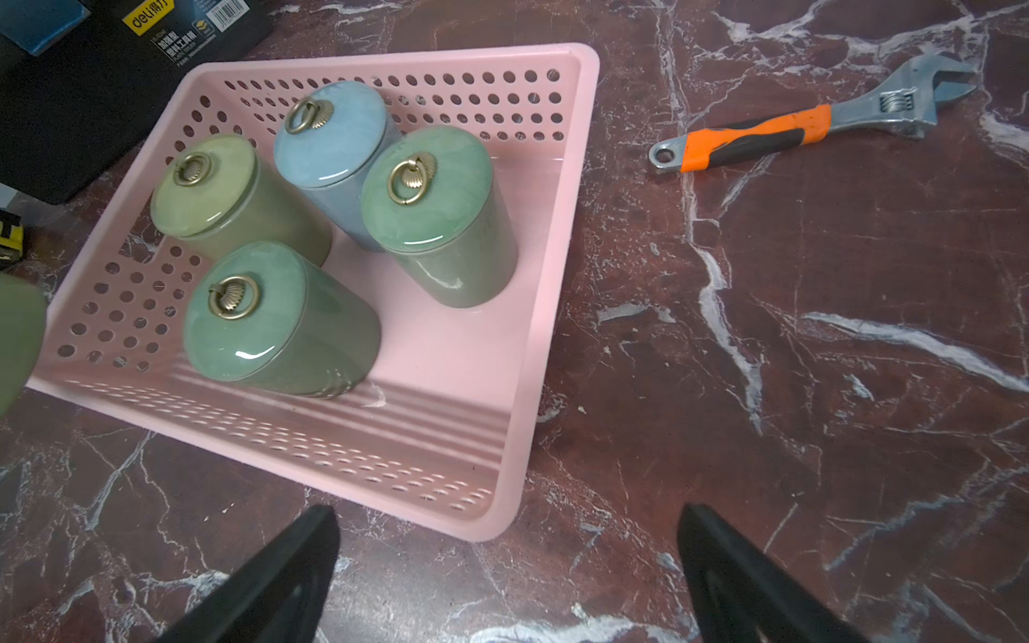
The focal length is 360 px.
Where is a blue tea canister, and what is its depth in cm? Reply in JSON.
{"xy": [337, 130], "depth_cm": 22.2}
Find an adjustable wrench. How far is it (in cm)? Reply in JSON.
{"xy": [895, 108], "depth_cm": 24.0}
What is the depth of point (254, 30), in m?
0.436
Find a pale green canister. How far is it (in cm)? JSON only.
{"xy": [280, 331], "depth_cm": 19.3}
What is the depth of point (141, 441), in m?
0.297
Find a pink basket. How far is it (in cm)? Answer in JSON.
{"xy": [419, 445], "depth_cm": 24.4}
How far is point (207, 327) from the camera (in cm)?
19.4
